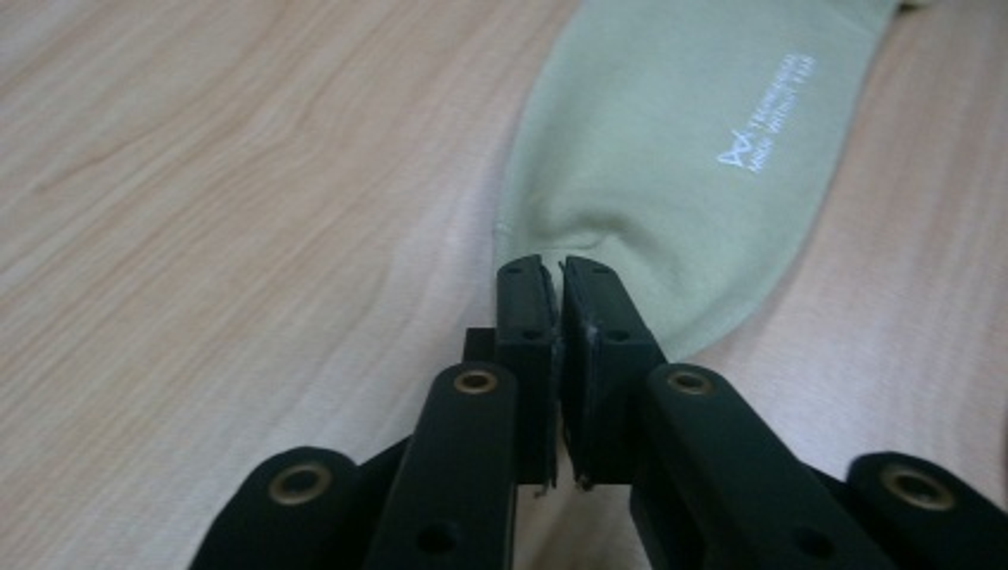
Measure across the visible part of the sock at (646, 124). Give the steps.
Physical size ≈ 7.5 cm
Endpoints: (538, 81), (823, 195)
Size in the image = √((823 − 538)² + (195 − 81)²) = 307 px
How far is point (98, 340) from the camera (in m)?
0.120
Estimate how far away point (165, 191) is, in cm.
13.7
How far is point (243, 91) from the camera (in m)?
0.150
